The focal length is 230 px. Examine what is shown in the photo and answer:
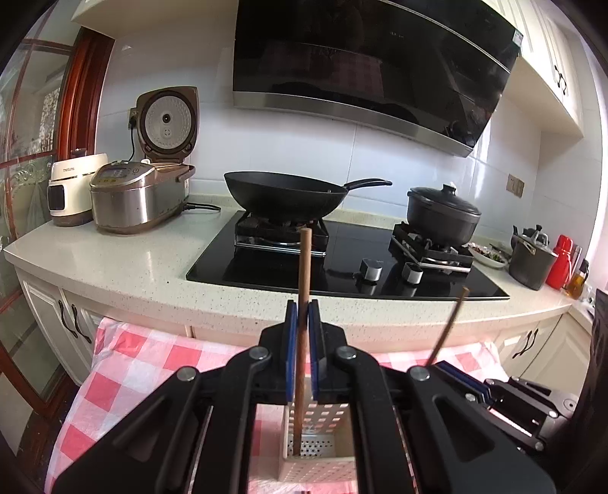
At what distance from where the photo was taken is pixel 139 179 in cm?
45.1

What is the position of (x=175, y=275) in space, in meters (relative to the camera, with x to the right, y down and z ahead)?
(-0.235, 0.047, 0.386)

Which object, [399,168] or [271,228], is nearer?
[271,228]

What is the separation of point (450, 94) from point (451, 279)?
60.6 centimetres

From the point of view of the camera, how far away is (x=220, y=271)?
0.417 m

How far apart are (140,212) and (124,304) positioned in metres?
0.282

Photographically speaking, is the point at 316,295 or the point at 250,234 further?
the point at 250,234

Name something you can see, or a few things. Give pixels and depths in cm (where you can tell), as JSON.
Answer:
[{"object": "wok", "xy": [285, 194], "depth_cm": 44.6}, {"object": "white perforated basket", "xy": [315, 462]}, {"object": "counter", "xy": [133, 266], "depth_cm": 38.2}, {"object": "lidded pot", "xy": [443, 215], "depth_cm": 52.4}, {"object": "brown wooden chopstick", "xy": [304, 289]}]

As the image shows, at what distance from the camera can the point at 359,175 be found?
843 millimetres

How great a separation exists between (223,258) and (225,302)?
0.463ft

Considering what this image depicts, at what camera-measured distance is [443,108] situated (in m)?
0.589

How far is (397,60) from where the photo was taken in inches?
19.15

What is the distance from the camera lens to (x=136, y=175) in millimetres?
445

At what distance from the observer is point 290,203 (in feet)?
1.547

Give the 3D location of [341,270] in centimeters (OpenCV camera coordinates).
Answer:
(8.3, 4.3, 49.7)

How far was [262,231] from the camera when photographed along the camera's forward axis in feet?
1.714

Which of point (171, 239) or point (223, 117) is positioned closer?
point (171, 239)

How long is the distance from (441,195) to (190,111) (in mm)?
814
